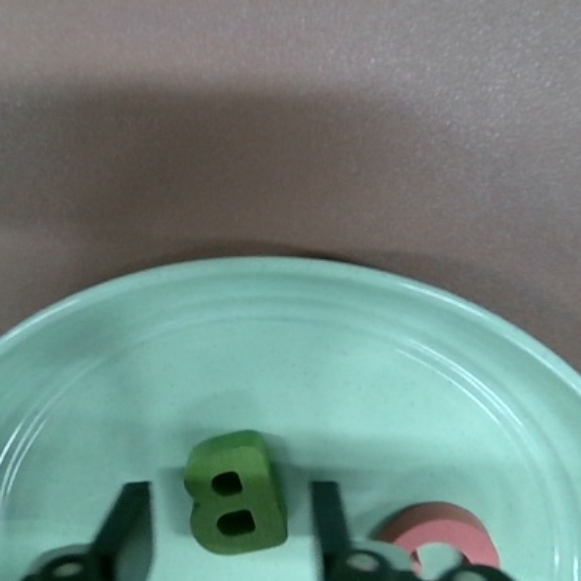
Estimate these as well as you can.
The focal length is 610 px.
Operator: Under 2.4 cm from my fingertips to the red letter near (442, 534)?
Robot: nope
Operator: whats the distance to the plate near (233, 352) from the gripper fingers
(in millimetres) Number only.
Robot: 48
